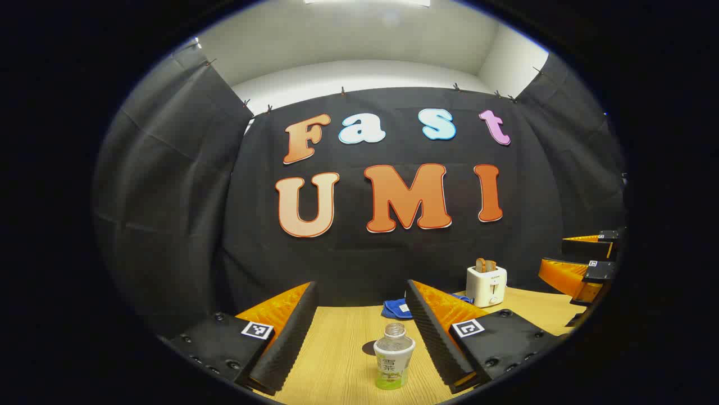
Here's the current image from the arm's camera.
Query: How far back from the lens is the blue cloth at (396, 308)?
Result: 52.7 cm
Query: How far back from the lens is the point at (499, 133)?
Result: 69.5 cm
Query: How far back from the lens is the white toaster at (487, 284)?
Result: 42.2 cm
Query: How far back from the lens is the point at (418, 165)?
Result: 70.7 cm
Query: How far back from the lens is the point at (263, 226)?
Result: 71.8 cm
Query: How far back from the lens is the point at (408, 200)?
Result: 66.7 cm
